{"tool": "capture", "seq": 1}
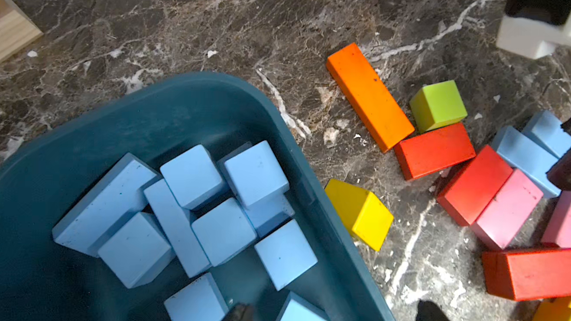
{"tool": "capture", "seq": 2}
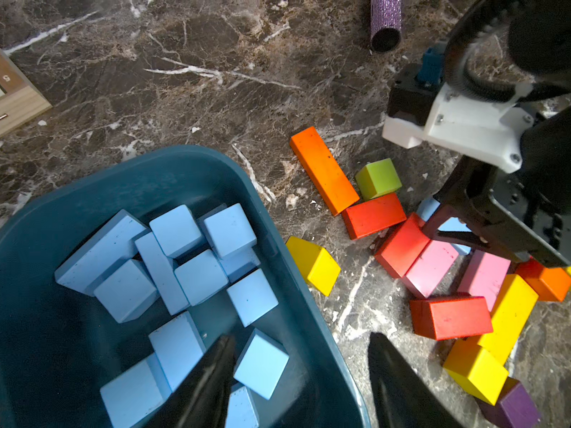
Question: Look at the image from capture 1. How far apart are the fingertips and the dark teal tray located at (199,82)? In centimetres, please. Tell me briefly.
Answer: roughly 14.1 cm

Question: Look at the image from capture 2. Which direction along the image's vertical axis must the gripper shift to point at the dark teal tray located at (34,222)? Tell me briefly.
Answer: Up, as the camera sees it.

